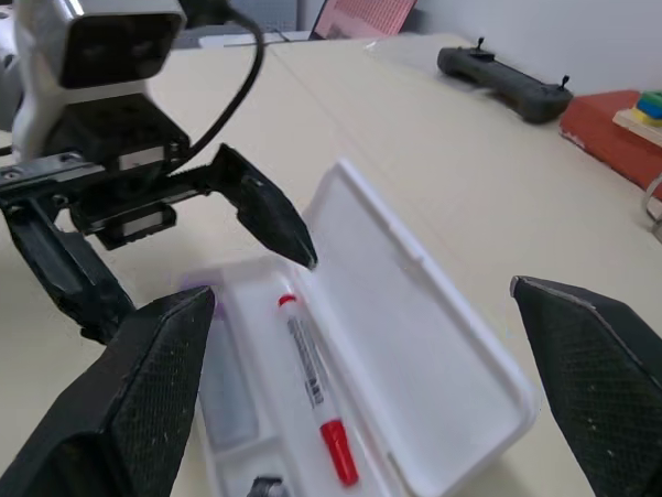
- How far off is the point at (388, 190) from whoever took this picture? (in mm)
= 448
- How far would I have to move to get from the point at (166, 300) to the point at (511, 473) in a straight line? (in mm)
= 238
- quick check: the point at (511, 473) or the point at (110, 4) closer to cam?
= point at (110, 4)
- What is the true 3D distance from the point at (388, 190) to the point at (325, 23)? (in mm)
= 938
